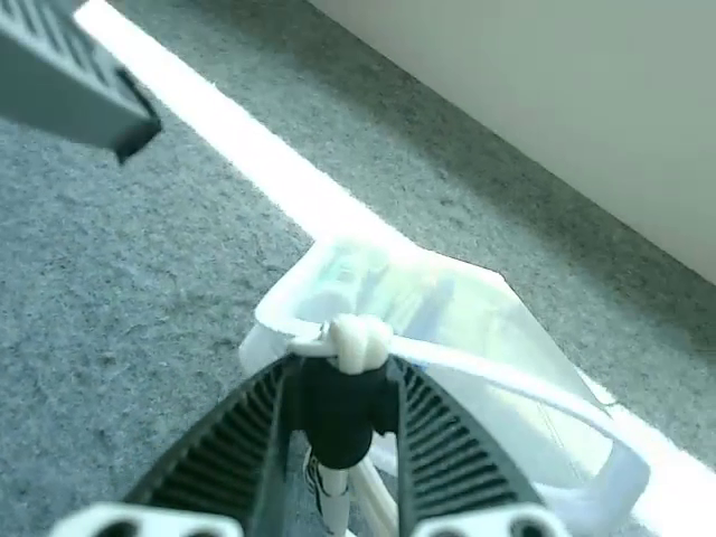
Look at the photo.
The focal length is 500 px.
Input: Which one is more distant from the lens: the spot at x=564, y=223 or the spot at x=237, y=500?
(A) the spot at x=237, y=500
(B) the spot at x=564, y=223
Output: (B)
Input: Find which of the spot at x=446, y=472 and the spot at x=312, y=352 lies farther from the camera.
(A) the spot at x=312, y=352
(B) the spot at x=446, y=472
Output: (A)
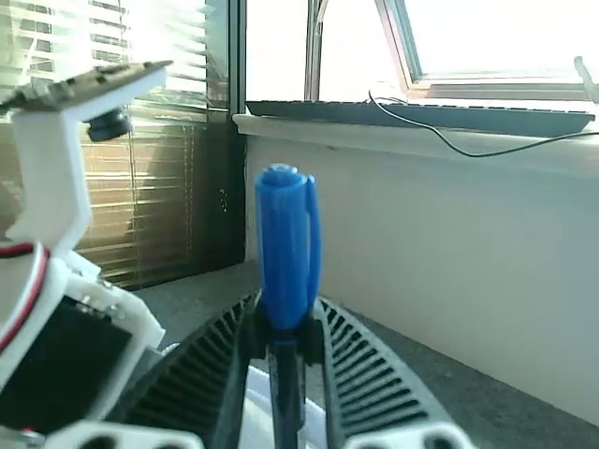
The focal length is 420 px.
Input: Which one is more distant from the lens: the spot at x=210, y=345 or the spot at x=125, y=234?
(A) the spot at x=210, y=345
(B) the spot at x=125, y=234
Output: (B)
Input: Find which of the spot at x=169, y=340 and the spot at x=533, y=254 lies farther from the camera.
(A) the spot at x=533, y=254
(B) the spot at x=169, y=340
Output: (B)
